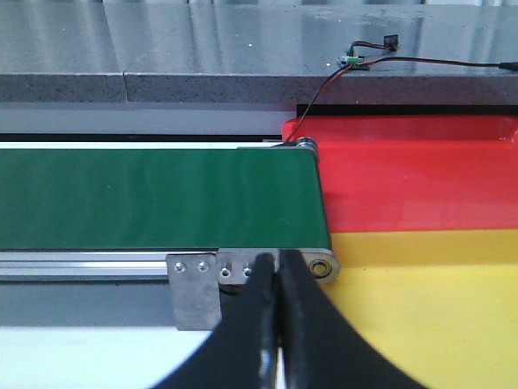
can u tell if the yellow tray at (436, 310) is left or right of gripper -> right
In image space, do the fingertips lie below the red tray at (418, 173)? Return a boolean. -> true
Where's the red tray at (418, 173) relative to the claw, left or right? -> right
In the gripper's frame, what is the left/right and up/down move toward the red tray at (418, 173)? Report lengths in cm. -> right 16.3, then down 11.5
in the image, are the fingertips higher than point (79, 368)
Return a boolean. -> true
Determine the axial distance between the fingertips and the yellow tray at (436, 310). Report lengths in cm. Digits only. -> 17.2
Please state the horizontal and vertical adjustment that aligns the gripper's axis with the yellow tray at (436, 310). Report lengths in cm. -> right 11.7, then down 14.5
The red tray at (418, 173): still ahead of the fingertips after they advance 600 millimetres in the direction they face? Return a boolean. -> false
